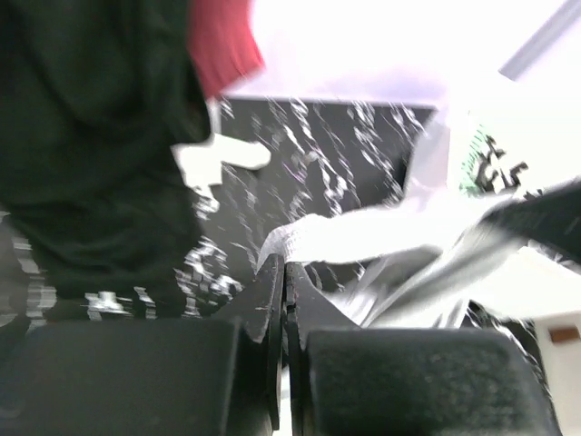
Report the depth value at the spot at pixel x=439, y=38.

approx. 61.9 centimeters

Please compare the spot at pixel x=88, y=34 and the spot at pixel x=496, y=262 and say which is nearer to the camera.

the spot at pixel x=88, y=34

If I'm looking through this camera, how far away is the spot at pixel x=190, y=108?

approx. 29.1 centimeters

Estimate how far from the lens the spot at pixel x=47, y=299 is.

approx. 35.3 centimeters

